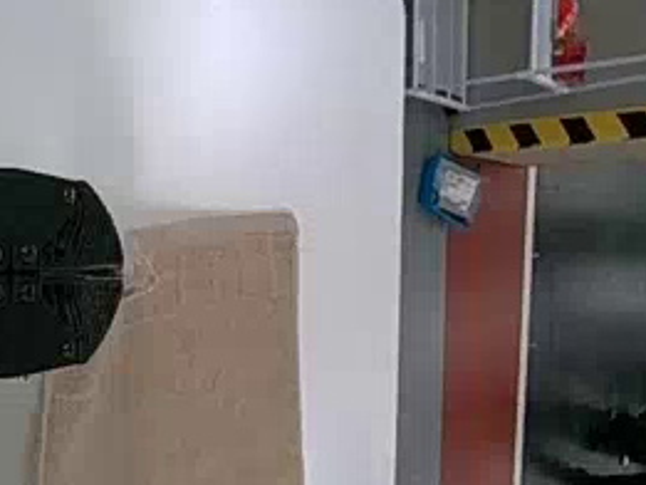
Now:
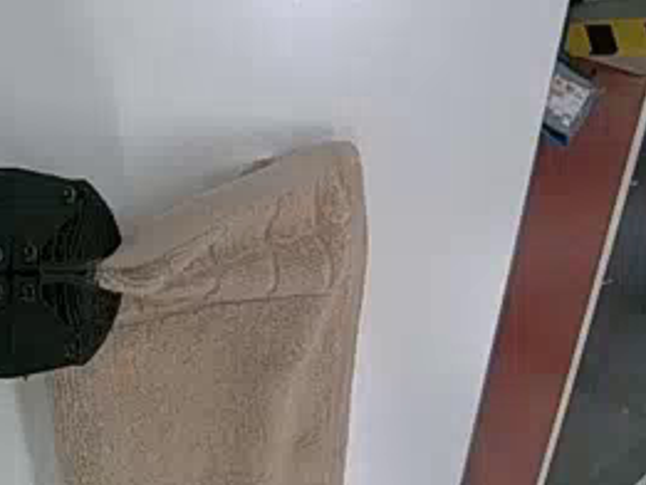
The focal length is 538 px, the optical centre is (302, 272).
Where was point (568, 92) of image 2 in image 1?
[460, 183]
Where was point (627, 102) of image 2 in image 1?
[513, 188]
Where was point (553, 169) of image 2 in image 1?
[462, 248]
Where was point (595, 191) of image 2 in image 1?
[503, 265]
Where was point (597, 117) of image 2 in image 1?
[490, 202]
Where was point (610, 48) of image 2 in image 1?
[487, 146]
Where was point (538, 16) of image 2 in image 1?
[386, 124]
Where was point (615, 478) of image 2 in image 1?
out of view
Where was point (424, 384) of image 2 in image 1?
[353, 374]
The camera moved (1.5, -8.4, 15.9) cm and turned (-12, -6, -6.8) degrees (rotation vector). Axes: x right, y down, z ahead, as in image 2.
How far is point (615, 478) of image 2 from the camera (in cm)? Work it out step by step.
Match in image 1: out of view, so can't triangulate
Estimated depth ≈ 413.0 cm
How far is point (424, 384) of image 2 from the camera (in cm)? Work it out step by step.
Match in image 1: (353, 374)
Lens distortion: small
Without the rotation = (353, 374) rotated by (12, 6, 6.8) degrees = (403, 270)
Shift in y = 270 - 384 = -114 px
Pixels from centre = 270 - 272 = -2 px
Depth = (focal length * move down - pixels from centre * move ahead) / shift = (538 * (-8.4) - (-2) * 15.9) / (-114) = (-4519.2 - (-31.8)) / (-114) = -4487.4 / (-114) = 39.4 cm
